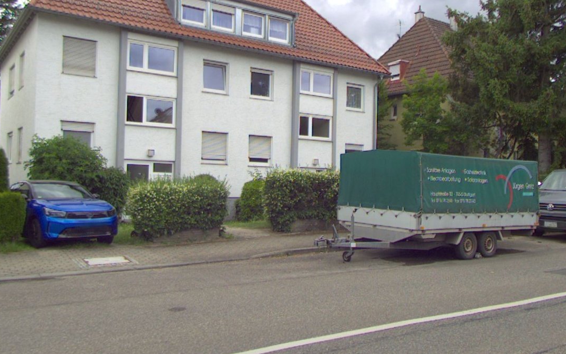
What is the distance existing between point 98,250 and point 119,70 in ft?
31.8

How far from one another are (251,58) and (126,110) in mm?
6005

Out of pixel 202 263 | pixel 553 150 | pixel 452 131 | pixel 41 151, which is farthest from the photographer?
pixel 452 131

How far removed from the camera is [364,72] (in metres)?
25.6

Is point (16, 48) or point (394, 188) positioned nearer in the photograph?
point (394, 188)

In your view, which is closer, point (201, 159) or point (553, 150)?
point (201, 159)

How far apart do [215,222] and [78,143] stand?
21.5 feet

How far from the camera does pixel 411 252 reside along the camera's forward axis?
11454 millimetres

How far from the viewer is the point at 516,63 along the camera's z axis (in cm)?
2527

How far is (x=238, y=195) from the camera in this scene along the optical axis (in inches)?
772

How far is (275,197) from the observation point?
1317 centimetres

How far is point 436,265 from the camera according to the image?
983 centimetres

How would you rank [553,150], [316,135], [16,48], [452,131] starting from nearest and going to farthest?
[16,48] → [316,135] → [553,150] → [452,131]

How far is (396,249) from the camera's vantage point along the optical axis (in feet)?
38.5

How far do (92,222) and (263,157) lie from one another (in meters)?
14.3

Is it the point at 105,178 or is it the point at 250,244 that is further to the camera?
the point at 105,178

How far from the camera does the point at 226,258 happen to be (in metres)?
10.1

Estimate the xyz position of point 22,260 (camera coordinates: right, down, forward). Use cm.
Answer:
(-471, 144, 903)

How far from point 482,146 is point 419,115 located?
20.9 ft

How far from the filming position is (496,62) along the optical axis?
78.8 feet

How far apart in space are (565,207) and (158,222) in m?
10.6

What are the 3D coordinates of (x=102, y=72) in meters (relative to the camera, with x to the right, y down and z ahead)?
(-6.46, -3.56, 17.94)

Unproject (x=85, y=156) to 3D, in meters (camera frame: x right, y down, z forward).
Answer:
(-6.34, -0.63, 16.10)
